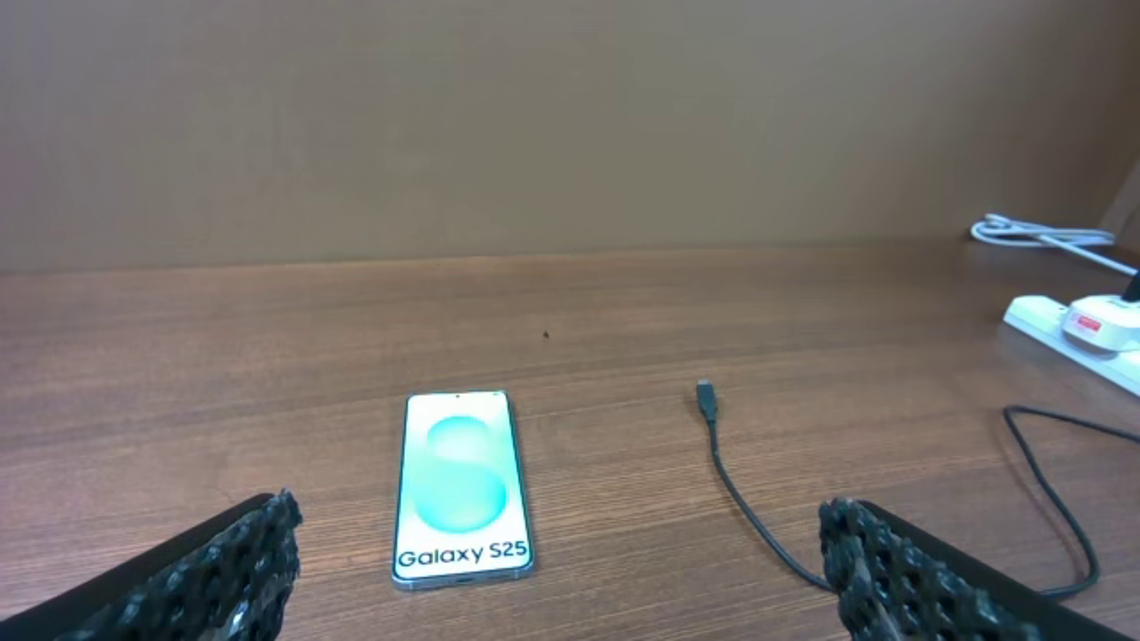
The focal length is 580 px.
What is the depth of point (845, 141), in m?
0.679
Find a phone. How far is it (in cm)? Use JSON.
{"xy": [460, 543], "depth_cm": 29.2}
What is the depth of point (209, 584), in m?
0.076
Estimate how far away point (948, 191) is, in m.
0.757
